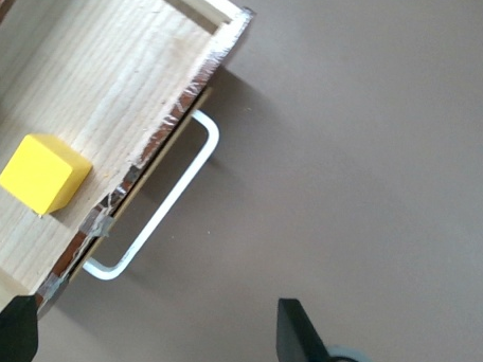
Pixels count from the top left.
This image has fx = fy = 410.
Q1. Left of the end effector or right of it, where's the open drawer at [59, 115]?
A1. Left.

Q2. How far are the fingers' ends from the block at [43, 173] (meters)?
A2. 0.204 m.

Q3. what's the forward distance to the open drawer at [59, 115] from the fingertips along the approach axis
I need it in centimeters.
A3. 22.5 cm.

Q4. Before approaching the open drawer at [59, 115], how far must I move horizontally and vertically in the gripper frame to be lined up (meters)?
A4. 0.105 m to the left, then 0.074 m up.

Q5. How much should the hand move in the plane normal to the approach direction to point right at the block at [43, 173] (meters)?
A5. 0.104 m to the left, then 0.029 m up.

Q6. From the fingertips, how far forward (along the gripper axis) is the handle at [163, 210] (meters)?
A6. 0.178 m.

